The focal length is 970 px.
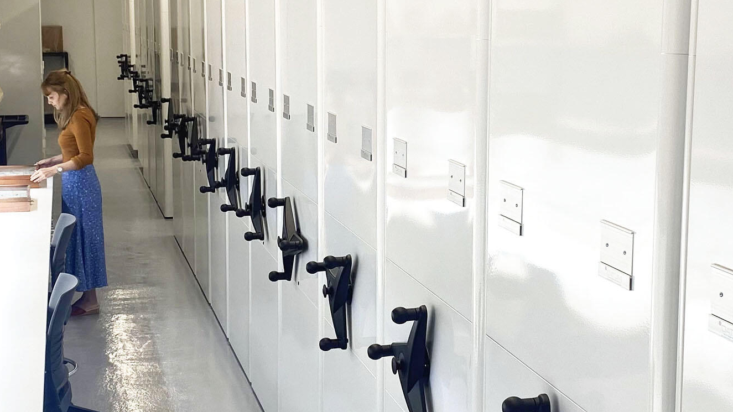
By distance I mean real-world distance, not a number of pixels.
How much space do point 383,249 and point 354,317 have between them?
41cm

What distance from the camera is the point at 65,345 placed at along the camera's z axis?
207 inches

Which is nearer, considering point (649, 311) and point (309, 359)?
point (649, 311)

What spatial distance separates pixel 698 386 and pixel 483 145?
71 centimetres

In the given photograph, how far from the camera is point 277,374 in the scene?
403cm

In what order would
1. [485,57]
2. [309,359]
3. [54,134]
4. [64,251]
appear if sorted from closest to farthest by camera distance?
[485,57], [309,359], [64,251], [54,134]

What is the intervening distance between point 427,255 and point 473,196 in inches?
12.2

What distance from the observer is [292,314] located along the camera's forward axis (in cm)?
369

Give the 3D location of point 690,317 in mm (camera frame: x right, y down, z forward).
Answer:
(414, 144, 1282)

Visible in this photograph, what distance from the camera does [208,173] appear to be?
516cm

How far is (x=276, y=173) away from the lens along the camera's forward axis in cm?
382

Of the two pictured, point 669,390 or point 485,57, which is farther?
point 485,57

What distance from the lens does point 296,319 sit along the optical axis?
3626 millimetres

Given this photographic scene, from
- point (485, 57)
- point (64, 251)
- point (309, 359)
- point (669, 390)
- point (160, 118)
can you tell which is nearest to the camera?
point (669, 390)

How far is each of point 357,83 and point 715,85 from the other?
153 centimetres

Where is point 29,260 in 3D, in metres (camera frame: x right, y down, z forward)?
(-1.47, 0.24, 4.15)

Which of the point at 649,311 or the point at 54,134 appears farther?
the point at 54,134

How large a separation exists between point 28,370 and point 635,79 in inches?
85.7

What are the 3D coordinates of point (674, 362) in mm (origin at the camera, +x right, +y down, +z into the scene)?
(410, 210, 1336)

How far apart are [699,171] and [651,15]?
0.23 m

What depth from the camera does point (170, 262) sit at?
7103 mm

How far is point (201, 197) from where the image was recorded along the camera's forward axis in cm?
595

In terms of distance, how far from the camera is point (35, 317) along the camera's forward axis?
3414 mm
